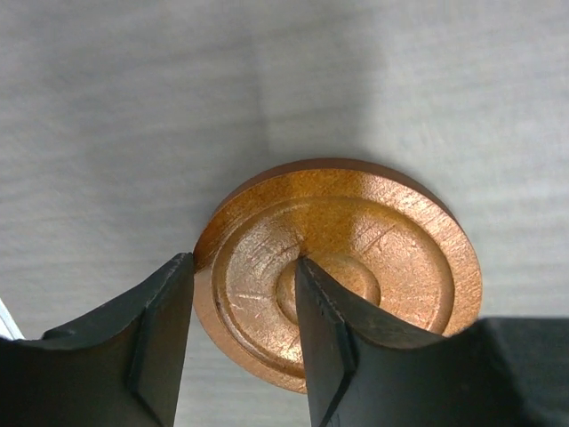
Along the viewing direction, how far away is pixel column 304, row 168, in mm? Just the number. 130
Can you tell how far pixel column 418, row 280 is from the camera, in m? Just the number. 0.143
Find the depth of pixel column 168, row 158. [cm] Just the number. 13.9
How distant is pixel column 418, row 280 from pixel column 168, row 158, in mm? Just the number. 101
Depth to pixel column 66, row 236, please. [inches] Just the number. 6.3
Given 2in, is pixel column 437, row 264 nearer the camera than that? no
